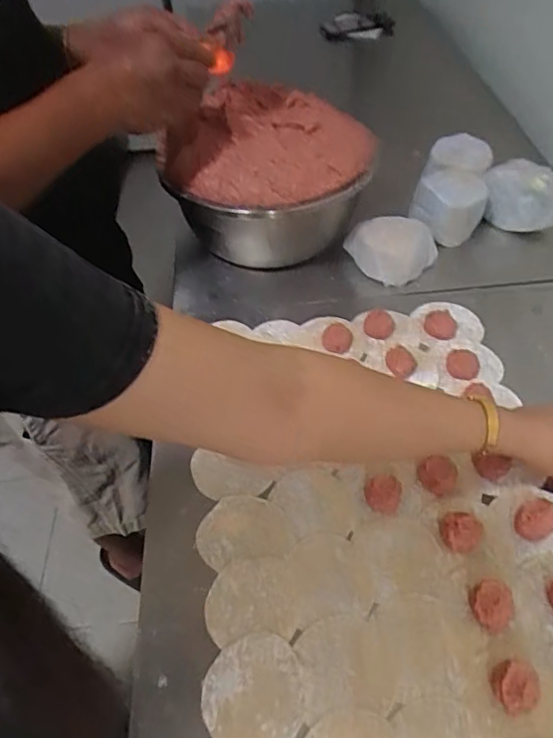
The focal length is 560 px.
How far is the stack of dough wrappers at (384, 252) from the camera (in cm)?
73.6
